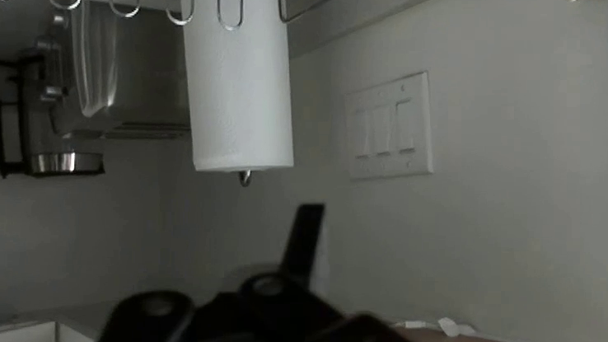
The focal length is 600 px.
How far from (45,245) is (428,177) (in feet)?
3.073

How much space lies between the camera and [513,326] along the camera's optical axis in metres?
0.620

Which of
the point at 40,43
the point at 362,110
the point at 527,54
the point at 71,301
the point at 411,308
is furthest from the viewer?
the point at 71,301

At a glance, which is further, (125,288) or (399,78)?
(125,288)

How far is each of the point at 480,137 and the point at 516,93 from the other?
0.066 m

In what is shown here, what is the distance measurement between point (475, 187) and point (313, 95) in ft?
1.133

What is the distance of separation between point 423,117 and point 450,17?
0.123 m

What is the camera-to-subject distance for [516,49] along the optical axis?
23.96 inches

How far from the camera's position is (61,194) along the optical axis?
1.353 meters

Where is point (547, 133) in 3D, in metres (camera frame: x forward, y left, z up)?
(0.581, -0.244, 0.037)

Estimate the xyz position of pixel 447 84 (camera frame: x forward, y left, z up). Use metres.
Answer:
(0.691, -0.168, 0.101)

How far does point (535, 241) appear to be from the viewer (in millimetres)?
596

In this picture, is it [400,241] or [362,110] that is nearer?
[400,241]

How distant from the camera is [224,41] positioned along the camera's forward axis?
2.189 ft

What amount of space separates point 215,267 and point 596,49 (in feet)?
2.862

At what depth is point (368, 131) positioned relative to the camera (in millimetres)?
815

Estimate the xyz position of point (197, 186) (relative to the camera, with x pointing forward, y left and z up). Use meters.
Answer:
(1.290, 0.218, -0.032)

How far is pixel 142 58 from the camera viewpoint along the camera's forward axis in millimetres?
979

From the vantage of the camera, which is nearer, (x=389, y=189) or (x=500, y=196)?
(x=500, y=196)

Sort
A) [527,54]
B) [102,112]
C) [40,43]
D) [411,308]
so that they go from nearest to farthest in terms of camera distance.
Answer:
[527,54], [411,308], [102,112], [40,43]

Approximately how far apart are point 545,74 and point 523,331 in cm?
26.6

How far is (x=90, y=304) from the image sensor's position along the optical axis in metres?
1.382

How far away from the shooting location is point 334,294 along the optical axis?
2.917ft
